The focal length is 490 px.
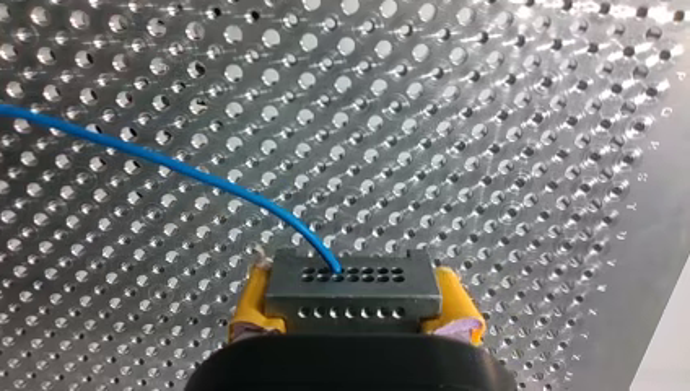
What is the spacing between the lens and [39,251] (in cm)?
31.6

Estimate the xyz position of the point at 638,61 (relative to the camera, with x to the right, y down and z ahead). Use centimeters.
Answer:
(15.7, -8.0, 26.5)

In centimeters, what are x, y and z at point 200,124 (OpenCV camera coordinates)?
(-8.4, -4.8, 28.1)

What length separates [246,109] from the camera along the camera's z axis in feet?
0.909

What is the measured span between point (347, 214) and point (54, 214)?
0.595 ft

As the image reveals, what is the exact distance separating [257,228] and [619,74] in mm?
225

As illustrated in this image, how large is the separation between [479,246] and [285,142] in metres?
0.139

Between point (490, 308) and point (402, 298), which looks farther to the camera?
point (490, 308)

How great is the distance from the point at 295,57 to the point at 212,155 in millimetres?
75

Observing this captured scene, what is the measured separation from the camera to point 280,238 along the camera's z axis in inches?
12.27

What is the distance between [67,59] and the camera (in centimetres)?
26.6

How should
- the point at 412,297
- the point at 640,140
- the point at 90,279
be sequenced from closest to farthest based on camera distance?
the point at 412,297 → the point at 640,140 → the point at 90,279

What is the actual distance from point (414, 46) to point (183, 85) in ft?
0.421

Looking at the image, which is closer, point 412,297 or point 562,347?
point 412,297

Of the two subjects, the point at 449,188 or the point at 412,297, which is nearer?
the point at 412,297

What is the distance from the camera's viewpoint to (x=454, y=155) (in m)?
0.288

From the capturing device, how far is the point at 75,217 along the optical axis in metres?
0.307

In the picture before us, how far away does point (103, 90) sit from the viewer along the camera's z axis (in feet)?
0.894

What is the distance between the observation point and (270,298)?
0.118 meters

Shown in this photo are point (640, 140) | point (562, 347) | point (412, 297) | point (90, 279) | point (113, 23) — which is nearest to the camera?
point (412, 297)

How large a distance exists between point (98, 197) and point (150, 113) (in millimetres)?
67

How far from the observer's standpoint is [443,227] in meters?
0.308

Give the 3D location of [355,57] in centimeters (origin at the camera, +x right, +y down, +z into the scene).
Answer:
(0.5, -8.2, 26.5)
